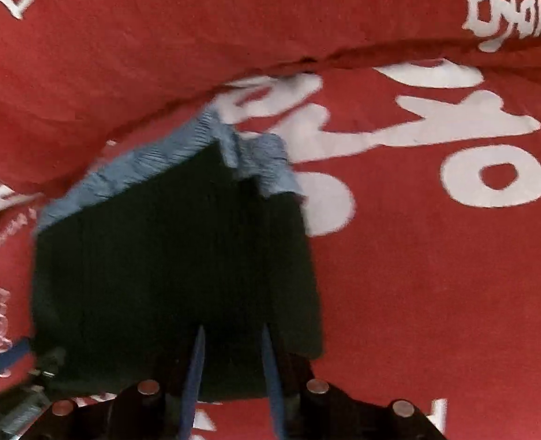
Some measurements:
Q1. What's the range from the camera to the spot at pixel (302,33) (mm)?
A1. Roughly 224 millimeters.

Q2. What's the range from the camera to the spot at pixel (330,144) (mm)?
A2. Roughly 246 millimeters.

Q3. What's the range from the camera to the spot at pixel (245,16) (mm)?
A3. Roughly 205 millimeters.

Q4. What's the range from the camera to the spot at pixel (144,77) (mm)?
A4. Roughly 258 millimeters.

Q5. What's the range from the camera to the spot at pixel (318,176) (mm)?
A5. Roughly 239 millimeters.

Q6. What's the range from the camera to the spot at pixel (115,147) (mm)?
A6. Roughly 356 millimeters.

